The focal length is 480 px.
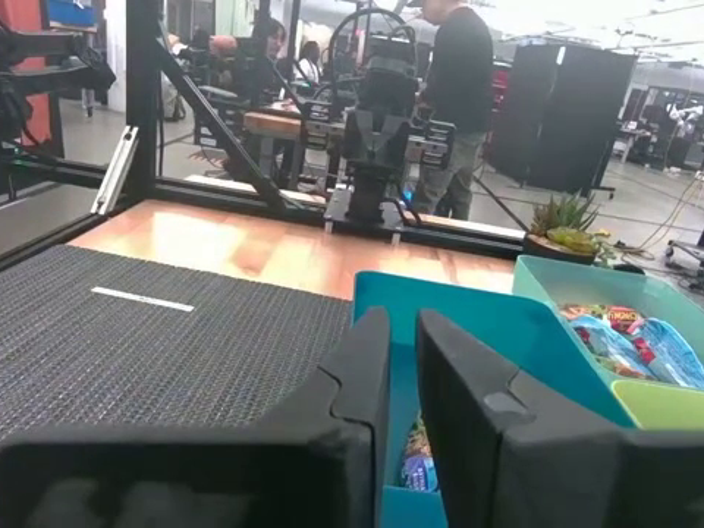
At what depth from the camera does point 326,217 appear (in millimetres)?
737

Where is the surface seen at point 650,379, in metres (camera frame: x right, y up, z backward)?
(0.279, -0.108, -0.441)

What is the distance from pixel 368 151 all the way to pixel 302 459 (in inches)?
20.94

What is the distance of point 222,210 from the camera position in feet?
2.472

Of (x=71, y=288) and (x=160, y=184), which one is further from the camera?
(x=160, y=184)

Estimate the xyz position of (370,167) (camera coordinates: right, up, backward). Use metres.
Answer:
(0.028, 0.149, -0.736)

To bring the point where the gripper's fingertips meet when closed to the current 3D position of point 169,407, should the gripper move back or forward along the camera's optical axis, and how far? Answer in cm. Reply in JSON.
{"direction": "forward", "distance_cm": 22.8}

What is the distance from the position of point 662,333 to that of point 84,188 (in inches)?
33.72

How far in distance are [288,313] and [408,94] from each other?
294mm

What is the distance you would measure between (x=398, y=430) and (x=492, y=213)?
13.431 ft

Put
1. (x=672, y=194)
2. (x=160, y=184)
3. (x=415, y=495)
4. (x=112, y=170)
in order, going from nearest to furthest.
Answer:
(x=415, y=495) → (x=112, y=170) → (x=160, y=184) → (x=672, y=194)

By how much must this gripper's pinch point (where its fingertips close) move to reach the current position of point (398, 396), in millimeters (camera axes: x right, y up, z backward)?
(27, -91, -281)

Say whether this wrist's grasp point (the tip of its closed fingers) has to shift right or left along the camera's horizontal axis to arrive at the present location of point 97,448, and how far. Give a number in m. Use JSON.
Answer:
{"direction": "left", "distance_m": 0.029}

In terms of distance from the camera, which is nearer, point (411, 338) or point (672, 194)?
point (411, 338)

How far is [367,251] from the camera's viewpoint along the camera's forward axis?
0.692m

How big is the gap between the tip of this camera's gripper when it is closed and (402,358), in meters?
0.344

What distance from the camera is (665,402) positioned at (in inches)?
13.40

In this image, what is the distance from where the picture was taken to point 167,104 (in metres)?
0.758

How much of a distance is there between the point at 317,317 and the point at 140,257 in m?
0.230

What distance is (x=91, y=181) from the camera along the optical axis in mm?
752

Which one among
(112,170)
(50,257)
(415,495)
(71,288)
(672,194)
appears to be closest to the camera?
(415,495)

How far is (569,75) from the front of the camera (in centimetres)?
430.9

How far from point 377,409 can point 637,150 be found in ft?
16.948

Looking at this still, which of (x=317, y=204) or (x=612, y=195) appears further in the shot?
(x=612, y=195)

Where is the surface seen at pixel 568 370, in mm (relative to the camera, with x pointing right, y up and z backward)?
(175, -86, -382)

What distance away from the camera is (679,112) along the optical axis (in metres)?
4.140

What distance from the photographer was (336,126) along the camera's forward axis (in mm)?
585
